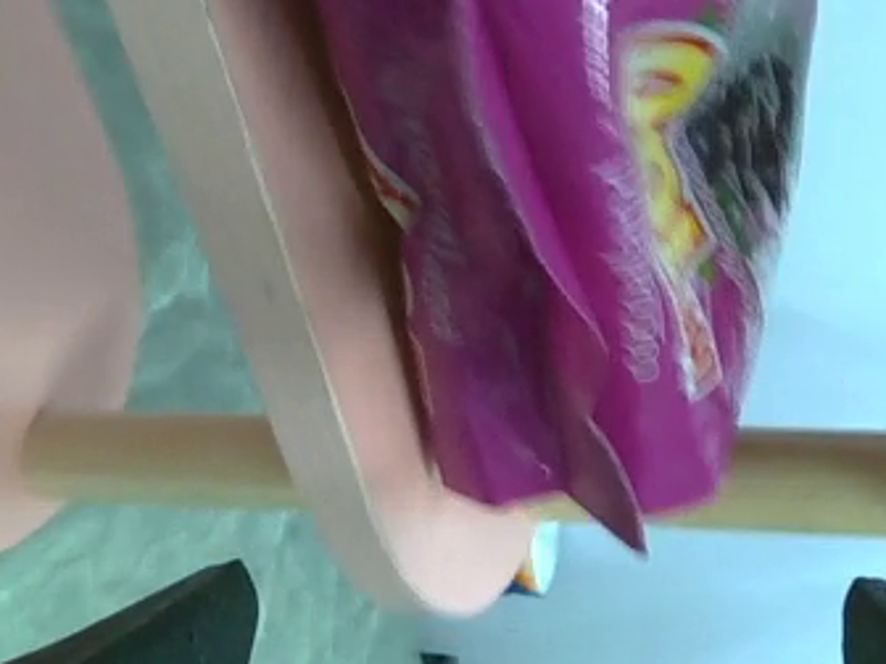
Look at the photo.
The left/right gap between the gripper fingers and the purple bag @ column 568, row 14 measures 0.3 cm to the right.
The approach depth from the fingertips to the purple bag @ column 568, row 14 is about 5.1 cm.
